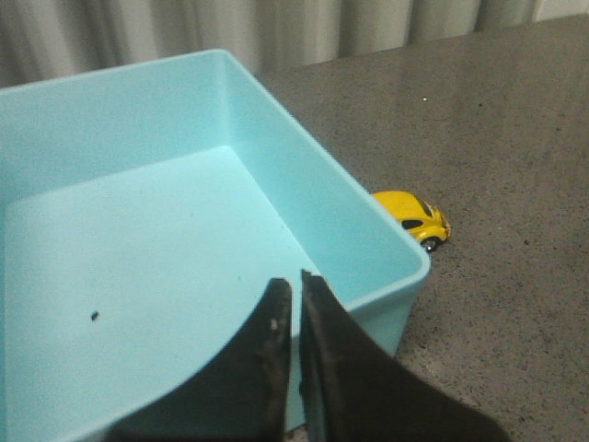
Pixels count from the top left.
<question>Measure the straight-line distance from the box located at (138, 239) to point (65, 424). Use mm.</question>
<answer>149</answer>
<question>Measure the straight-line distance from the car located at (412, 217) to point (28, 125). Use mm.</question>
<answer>322</answer>
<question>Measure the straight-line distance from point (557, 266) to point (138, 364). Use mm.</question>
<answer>314</answer>
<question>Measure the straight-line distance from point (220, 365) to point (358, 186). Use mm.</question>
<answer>203</answer>
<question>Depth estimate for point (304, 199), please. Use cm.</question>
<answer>33.3</answer>
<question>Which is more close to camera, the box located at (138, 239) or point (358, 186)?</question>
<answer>point (358, 186)</answer>
